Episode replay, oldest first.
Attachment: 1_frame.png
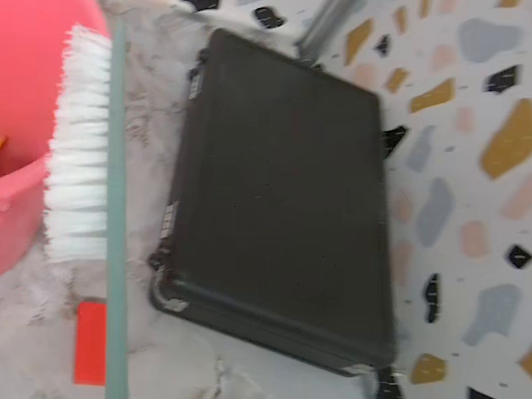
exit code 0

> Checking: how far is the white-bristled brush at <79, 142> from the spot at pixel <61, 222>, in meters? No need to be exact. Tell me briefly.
Just about 0.02 meters.
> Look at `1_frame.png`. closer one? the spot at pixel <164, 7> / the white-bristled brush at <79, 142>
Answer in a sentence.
That would be the white-bristled brush at <79, 142>.
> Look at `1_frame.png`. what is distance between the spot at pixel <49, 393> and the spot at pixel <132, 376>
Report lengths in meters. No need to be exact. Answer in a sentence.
That's roughly 0.07 meters.
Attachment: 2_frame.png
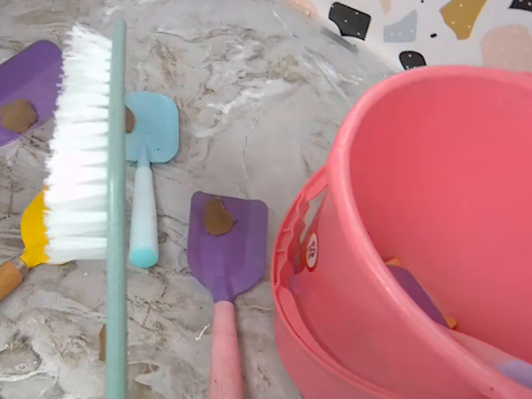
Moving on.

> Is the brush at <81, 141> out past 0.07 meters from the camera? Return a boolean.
true
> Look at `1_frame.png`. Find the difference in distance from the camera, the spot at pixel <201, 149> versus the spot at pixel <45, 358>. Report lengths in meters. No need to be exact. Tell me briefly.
0.10 meters more distance.
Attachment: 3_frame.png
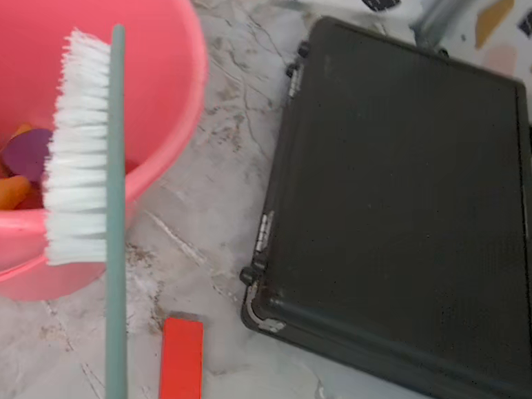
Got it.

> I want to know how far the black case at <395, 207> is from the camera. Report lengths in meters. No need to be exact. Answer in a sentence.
I'd estimate 0.42 meters.
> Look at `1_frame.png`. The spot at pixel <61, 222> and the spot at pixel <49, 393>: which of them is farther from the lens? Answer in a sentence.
That would be the spot at pixel <49, 393>.
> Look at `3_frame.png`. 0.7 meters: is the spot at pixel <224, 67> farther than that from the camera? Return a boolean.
false
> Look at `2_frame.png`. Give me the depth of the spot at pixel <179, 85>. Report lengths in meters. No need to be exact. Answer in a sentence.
The depth is 0.54 meters.
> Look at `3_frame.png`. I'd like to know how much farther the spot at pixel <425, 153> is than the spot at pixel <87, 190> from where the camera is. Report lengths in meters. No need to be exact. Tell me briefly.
Approximately 0.35 meters.
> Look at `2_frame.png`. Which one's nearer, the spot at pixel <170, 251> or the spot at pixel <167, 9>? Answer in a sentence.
It's the spot at pixel <170, 251>.
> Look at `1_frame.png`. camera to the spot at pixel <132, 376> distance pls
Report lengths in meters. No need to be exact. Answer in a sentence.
Its depth is about 0.36 meters.
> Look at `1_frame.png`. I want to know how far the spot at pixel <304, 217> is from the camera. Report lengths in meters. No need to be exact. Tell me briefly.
0.45 meters.
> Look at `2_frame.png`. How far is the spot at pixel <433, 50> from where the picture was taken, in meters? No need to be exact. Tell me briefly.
Close to 0.65 meters.
